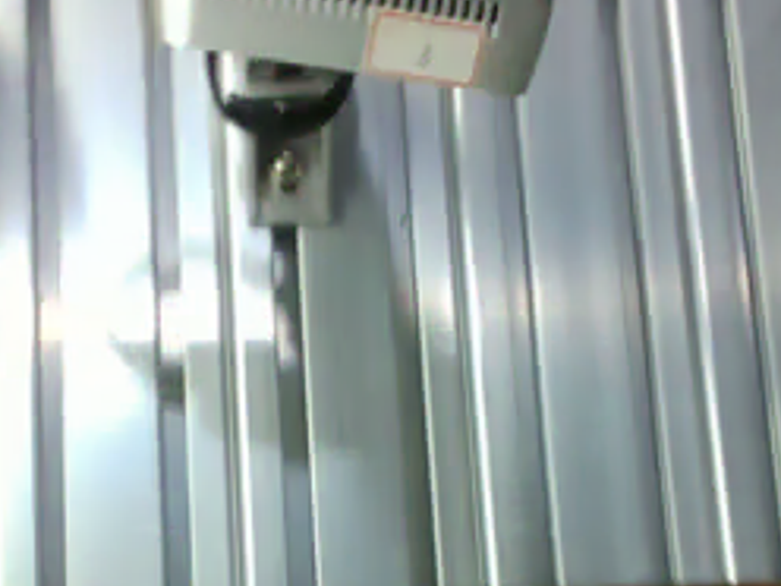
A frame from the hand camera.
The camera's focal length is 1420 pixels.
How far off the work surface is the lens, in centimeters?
44.6 centimeters.

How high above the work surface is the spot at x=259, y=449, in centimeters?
0.0 centimeters.

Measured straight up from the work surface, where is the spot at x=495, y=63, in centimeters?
17.3 centimeters.

